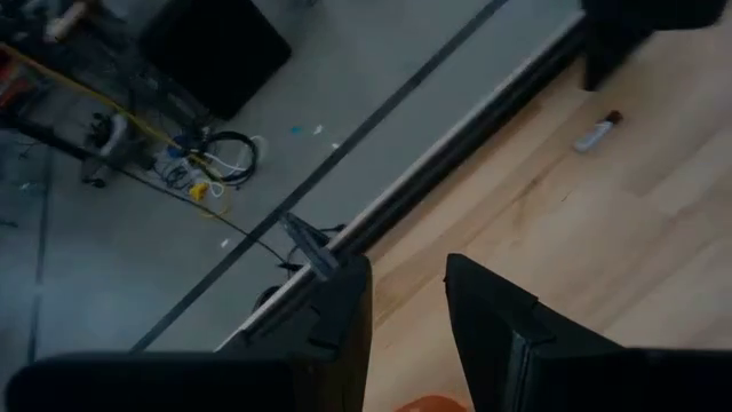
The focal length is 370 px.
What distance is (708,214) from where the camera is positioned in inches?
9.93

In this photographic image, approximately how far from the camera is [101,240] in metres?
2.53

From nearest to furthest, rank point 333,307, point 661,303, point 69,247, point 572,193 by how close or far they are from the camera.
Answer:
point 333,307 → point 661,303 → point 572,193 → point 69,247

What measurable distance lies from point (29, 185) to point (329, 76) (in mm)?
3543

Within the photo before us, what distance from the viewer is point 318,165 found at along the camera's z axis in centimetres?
175.5

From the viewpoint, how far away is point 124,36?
2158 mm

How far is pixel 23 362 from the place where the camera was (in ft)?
7.70

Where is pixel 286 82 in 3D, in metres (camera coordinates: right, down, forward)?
(-0.485, -0.746, 2.185)

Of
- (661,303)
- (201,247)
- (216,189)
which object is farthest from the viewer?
(216,189)

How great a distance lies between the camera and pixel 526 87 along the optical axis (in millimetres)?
346

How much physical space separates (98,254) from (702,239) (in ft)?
9.93

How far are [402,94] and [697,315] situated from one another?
1562 mm

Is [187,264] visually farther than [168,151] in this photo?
No

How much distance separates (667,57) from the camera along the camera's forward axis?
311 millimetres

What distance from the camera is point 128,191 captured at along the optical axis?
263.9cm

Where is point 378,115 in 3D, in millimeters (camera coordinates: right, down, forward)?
(44, -431, 1699)

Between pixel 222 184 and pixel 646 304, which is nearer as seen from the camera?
pixel 646 304

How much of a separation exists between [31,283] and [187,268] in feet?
5.89

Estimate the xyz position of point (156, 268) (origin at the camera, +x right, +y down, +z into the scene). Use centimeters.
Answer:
(-120.4, 33.5, 208.4)

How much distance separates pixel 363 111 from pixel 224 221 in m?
0.92

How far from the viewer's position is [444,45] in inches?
66.04

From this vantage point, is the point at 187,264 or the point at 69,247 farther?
the point at 69,247

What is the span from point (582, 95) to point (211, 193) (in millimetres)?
2075
